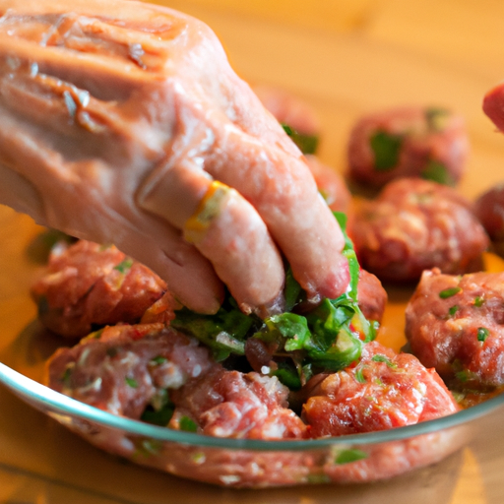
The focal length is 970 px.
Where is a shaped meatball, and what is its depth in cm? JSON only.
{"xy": [377, 395], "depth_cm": 28.6}
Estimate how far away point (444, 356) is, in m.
0.311
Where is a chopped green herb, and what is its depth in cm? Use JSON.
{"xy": [291, 329], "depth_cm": 28.4}
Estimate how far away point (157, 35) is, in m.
0.269
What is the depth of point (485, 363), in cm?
30.3
